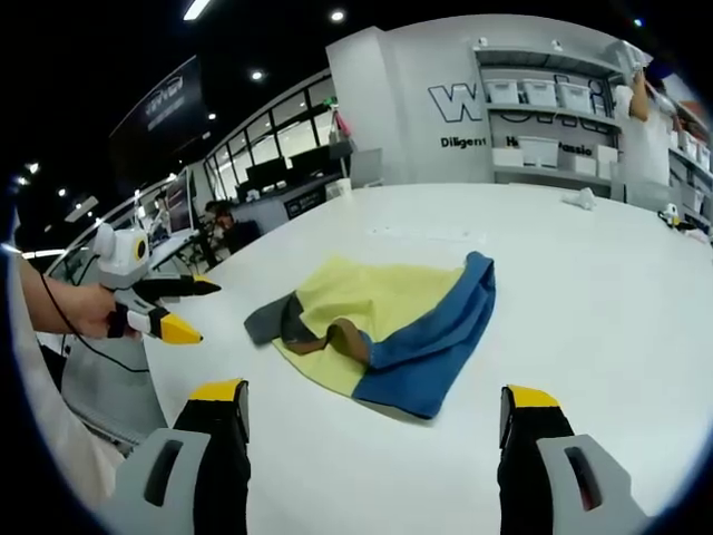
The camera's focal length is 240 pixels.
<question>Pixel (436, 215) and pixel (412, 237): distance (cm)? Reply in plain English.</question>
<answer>The direct distance between pixel (436, 215) and pixel (412, 237) works out to 15.9 cm.</answer>
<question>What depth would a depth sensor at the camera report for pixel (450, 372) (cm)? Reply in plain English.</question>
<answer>Relative to the camera, pixel (450, 372) sits at a depth of 20.9 cm.</answer>
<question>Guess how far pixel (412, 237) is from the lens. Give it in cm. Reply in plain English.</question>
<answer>Pixel (412, 237) has a depth from the camera of 51.1 cm.</answer>
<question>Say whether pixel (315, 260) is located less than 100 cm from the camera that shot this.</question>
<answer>yes</answer>
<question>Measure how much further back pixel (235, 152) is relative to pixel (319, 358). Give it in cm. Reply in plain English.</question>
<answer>With pixel (319, 358) set to zero depth, pixel (235, 152) sits at 407.0 cm.</answer>
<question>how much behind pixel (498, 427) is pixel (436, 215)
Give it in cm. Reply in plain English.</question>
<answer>Pixel (436, 215) is farther from the camera than pixel (498, 427) by 46.5 cm.</answer>
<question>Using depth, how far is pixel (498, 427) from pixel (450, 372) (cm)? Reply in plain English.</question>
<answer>Pixel (498, 427) and pixel (450, 372) sit about 7.5 cm from each other.</answer>
